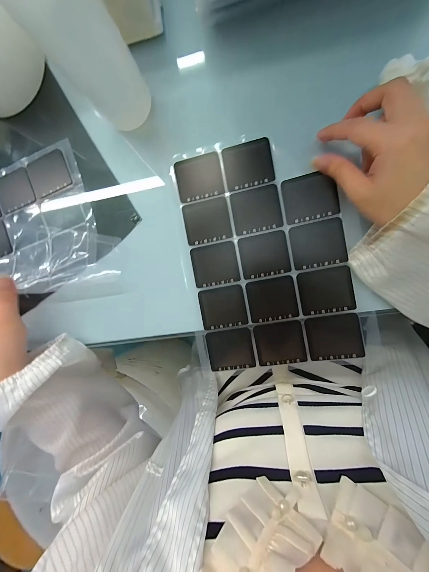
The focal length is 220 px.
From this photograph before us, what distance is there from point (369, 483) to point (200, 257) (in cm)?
25.8

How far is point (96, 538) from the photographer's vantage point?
19.7 centimetres

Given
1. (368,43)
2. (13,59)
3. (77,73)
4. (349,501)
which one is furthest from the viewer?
(368,43)

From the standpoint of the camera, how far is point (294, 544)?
149 mm

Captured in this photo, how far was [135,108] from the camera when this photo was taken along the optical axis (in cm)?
24.0

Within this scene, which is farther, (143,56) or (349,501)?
(143,56)

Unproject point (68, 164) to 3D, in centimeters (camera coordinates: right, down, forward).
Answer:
(-19.3, -16.0, 28.7)

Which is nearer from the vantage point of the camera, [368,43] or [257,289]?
[257,289]

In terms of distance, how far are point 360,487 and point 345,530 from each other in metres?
0.033

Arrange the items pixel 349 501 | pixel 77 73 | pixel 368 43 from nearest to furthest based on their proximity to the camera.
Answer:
pixel 349 501 → pixel 77 73 → pixel 368 43

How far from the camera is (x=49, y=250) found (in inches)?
11.52

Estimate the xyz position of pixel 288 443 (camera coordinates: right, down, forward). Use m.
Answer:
(0.075, 0.159, 0.219)

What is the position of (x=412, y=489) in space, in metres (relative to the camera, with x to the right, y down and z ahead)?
(0.138, 0.141, 0.151)

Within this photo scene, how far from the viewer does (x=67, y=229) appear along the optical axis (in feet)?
0.952

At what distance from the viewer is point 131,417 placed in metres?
0.345

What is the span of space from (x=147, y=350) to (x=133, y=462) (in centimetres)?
52.4

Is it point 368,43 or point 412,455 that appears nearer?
point 412,455

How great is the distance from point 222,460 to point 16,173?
1.440ft

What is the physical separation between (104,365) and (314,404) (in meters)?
0.508

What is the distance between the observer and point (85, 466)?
11.03 inches

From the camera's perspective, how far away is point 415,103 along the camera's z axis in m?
0.173

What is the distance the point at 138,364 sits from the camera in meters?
0.681

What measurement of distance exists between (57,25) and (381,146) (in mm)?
269
